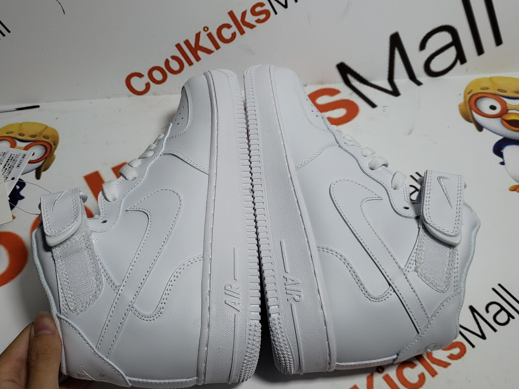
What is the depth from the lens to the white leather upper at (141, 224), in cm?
39.7
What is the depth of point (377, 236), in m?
0.351
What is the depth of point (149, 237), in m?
0.344
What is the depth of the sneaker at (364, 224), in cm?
40.5
